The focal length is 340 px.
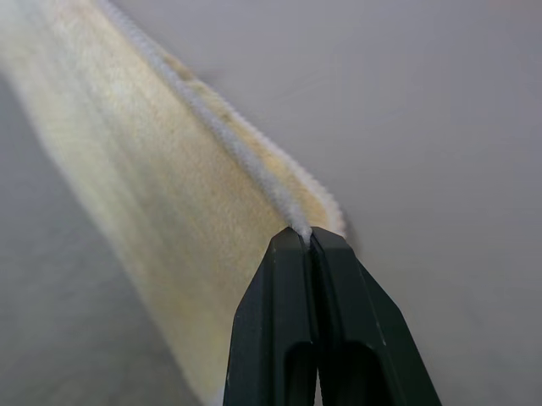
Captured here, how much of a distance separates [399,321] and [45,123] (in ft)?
0.744

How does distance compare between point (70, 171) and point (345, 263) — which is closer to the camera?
point (345, 263)

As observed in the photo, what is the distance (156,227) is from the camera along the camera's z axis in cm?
16.4

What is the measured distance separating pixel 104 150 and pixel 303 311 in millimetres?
166

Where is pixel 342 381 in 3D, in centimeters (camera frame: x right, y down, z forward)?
(1.4, 3.3, 6.2)

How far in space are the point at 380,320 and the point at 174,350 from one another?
11.5cm

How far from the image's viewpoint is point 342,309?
6.3 cm

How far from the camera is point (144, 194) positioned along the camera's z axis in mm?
171

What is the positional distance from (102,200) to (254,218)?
9.4 cm

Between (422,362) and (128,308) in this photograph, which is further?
(128,308)

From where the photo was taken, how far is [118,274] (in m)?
0.174

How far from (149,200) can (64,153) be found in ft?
0.232

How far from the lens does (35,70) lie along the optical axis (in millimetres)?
216

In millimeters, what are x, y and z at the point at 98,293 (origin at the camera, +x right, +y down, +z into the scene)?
(-86, 46, 170)

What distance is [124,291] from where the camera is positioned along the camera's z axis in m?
0.169

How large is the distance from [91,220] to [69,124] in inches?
2.46

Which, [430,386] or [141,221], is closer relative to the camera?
[430,386]

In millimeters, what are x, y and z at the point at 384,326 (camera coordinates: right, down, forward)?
(22, 23, 62)

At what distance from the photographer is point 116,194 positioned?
0.177 meters

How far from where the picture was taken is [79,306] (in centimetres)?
16.7

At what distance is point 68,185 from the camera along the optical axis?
0.640ft
